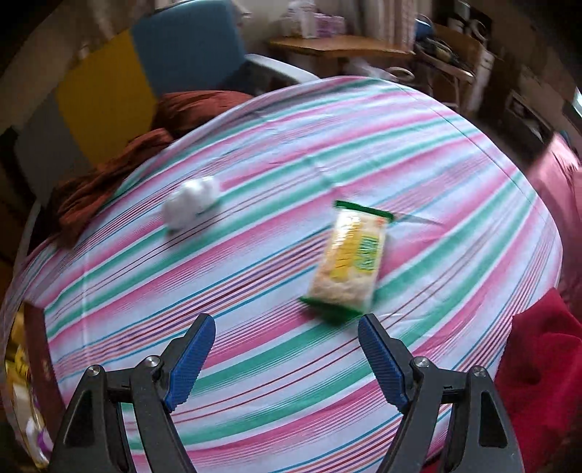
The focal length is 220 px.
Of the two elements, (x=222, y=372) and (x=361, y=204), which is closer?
(x=222, y=372)

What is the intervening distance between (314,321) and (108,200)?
1.218ft

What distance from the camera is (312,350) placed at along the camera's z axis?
0.169 m

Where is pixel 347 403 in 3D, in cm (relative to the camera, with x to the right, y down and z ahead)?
(4.9, 11.8, 14.3)

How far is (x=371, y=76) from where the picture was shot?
61.9cm

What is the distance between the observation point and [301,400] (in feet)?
0.493

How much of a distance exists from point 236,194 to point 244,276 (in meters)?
0.108

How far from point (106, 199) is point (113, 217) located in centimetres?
4.1

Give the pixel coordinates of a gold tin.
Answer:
(34, 367)

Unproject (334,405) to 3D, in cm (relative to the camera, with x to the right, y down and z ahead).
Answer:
(3.8, 12.0, 14.4)

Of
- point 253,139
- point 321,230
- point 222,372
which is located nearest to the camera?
point 222,372

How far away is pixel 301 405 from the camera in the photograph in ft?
0.485

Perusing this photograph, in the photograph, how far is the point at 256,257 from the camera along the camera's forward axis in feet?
0.708

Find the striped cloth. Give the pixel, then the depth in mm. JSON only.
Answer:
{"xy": [276, 153], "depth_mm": 283}

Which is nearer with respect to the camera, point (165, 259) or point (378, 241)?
point (378, 241)

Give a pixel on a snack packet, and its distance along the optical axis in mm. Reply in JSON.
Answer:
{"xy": [347, 265], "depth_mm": 178}

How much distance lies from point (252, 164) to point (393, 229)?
194 mm

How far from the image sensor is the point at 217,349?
0.585 ft

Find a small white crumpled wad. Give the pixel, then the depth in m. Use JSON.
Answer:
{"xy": [191, 205], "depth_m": 0.229}

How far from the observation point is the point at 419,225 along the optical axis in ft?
0.685

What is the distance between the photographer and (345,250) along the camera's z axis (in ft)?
0.608
